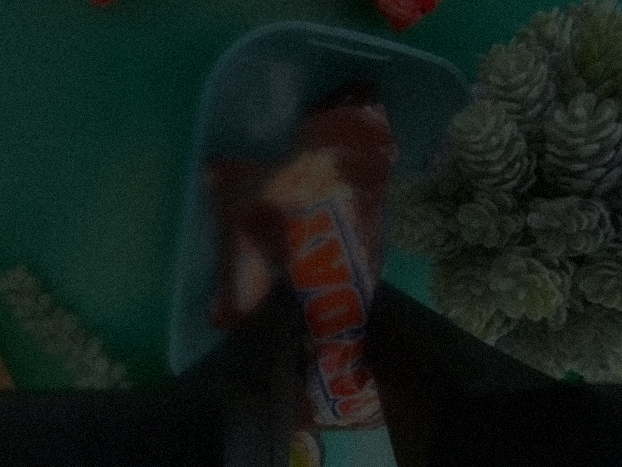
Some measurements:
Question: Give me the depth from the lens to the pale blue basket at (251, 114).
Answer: 7.5 inches

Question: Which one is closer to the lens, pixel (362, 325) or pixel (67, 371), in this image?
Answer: pixel (362, 325)

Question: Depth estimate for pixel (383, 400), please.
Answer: 3.5 inches

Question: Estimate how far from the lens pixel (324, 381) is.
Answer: 3.7 inches

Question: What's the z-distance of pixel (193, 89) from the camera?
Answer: 7.1 inches

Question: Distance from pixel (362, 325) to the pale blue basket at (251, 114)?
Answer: 5.0 inches

